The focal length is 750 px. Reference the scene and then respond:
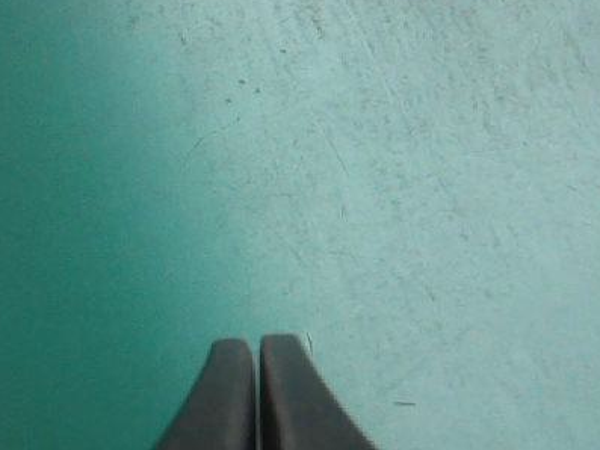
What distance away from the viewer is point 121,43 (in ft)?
1.389

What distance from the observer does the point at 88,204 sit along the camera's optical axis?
39.1 cm

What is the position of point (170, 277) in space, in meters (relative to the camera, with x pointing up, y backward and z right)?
(-0.027, -0.376, -0.066)

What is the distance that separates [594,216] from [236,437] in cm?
32.8

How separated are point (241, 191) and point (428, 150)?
3.93 inches

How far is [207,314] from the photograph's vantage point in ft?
1.212

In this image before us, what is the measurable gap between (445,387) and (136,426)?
0.145m

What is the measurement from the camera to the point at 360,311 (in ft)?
1.205

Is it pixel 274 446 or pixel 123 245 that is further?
pixel 123 245

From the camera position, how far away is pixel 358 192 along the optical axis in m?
0.387

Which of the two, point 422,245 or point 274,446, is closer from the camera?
point 274,446

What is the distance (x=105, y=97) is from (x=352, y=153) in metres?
0.142

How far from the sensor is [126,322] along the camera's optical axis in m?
0.370

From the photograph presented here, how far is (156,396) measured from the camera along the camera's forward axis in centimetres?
35.7

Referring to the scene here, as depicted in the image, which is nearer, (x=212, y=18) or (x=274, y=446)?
(x=274, y=446)

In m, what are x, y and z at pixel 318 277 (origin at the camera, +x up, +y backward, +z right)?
(-0.026, -0.374, 0.009)

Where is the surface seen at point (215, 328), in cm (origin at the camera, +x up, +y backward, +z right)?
(-5.1, -36.7, -4.2)

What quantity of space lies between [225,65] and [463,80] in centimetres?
12.9

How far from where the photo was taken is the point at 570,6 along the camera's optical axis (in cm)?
41.7

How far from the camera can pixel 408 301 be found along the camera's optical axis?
1.208 ft
